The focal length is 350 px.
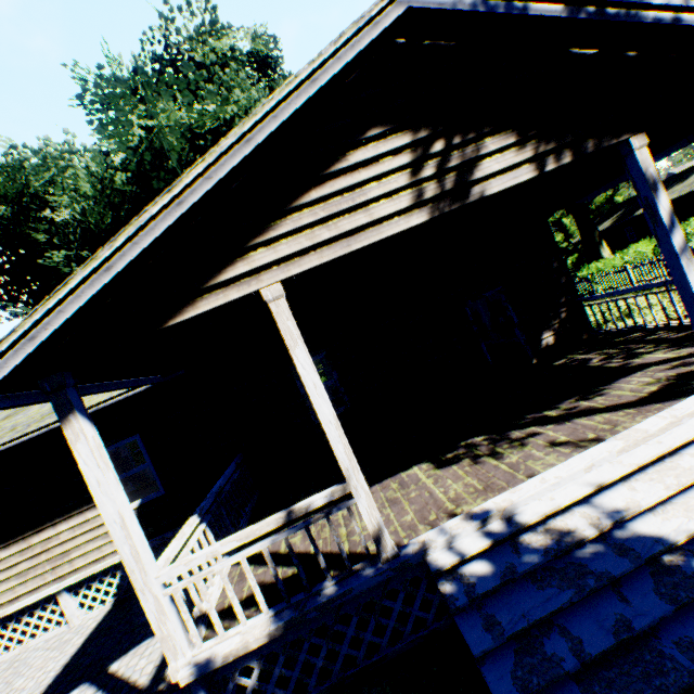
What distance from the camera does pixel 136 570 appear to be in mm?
3709

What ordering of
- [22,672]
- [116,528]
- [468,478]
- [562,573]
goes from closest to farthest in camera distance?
[562,573] → [116,528] → [468,478] → [22,672]

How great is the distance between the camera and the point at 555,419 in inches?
227

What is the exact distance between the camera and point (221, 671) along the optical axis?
3855 mm

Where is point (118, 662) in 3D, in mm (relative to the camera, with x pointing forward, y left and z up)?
(6129, 4032, -5564)

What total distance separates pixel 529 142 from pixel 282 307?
144 inches

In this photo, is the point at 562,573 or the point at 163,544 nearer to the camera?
the point at 562,573

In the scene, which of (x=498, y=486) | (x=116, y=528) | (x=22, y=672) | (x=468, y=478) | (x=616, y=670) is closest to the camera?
(x=616, y=670)

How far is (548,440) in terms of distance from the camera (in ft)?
17.1

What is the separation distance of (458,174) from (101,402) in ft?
25.6

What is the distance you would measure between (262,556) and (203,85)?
20.1 m

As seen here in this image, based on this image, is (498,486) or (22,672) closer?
(498,486)

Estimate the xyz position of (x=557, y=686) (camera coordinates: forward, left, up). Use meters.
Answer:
(2.93, -1.78, -2.87)

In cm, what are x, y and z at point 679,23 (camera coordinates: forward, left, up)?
(396, -379, 369)

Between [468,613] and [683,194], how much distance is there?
42.1 metres

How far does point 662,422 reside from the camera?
4312 millimetres

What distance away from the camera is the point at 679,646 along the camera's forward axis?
9.33 feet

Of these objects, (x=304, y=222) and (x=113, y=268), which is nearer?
(x=113, y=268)

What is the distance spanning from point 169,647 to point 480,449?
4.91 metres

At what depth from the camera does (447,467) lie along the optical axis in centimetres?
573

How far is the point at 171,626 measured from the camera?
373cm

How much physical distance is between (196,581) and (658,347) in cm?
875

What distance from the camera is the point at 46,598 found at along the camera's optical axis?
8.23m
